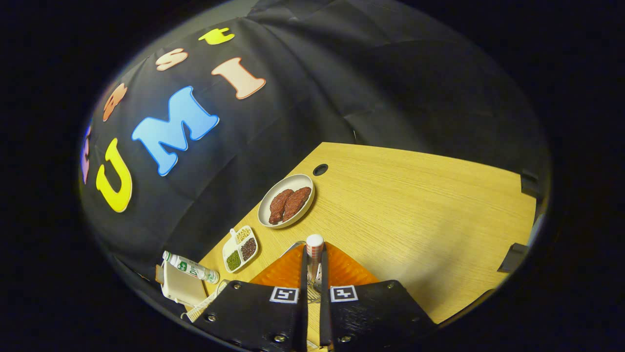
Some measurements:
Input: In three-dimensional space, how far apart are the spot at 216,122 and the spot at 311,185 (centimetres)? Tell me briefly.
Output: 52.2 cm
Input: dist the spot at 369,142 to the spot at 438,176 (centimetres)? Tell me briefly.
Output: About 63.7 cm apart.
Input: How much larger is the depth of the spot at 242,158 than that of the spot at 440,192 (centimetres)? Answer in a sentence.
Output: That's about 40.1 cm.
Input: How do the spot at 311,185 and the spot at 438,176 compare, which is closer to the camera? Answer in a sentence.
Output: That's the spot at 438,176.
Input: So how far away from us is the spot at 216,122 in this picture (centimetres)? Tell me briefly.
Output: Estimated at 54.1 cm.
